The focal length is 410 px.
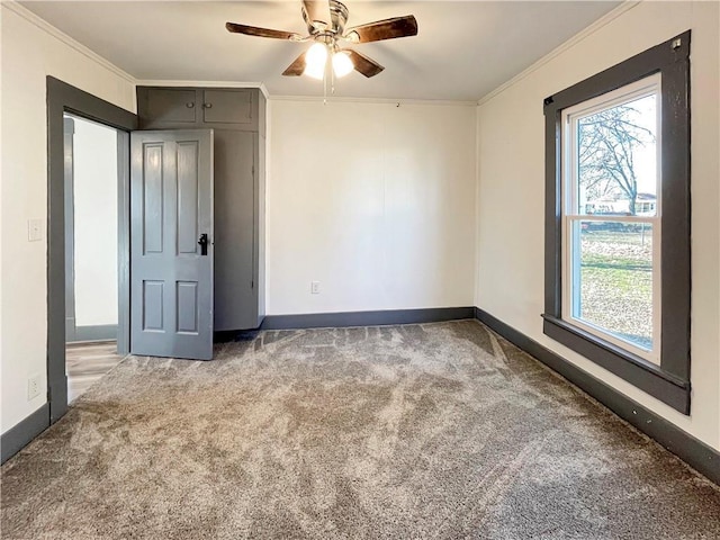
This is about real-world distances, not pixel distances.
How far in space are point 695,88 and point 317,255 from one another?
332cm

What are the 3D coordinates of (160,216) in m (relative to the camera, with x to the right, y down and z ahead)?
(-1.73, -0.46, 3.54)

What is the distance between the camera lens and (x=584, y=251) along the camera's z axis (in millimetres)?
3010

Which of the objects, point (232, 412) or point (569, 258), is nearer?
point (232, 412)

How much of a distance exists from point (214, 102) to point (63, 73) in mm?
1298

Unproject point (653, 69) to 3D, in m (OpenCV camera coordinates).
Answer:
(1.59, -1.09, 2.22)

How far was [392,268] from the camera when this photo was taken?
460 centimetres

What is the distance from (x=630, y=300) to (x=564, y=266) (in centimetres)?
66

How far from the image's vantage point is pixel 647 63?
2.25 meters

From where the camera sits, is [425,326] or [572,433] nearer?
[572,433]

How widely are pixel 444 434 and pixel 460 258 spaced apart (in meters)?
2.72

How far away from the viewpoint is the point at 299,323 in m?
4.48

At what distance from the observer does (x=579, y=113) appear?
9.68 feet

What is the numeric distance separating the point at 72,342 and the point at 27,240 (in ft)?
7.18

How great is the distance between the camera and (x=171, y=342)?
359 centimetres

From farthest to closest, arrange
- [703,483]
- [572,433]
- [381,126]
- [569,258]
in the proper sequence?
1. [381,126]
2. [569,258]
3. [572,433]
4. [703,483]

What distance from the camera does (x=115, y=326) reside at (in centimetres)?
416

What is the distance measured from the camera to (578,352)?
292cm

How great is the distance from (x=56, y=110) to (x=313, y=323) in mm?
2863

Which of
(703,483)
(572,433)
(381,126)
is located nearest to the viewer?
(703,483)

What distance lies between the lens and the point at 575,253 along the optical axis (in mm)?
3098

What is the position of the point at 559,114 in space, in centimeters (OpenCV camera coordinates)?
(152, -119, 311)

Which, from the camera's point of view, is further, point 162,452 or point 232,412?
point 232,412
